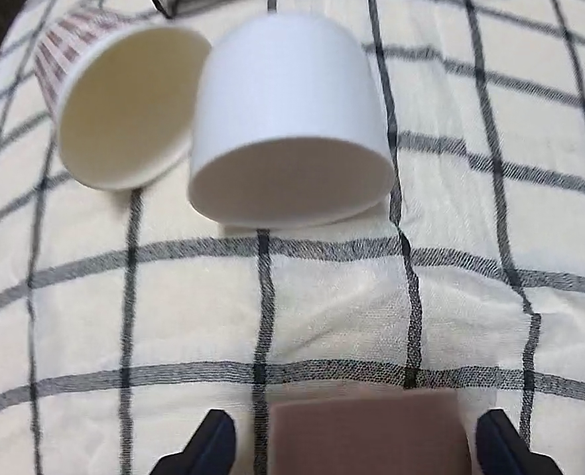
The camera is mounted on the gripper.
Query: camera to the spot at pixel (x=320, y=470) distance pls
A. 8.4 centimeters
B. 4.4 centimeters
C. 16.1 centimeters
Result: A
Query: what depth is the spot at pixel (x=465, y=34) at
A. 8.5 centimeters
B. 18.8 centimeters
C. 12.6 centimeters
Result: B
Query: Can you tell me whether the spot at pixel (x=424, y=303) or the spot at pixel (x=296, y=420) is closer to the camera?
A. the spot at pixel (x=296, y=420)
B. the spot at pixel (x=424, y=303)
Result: A
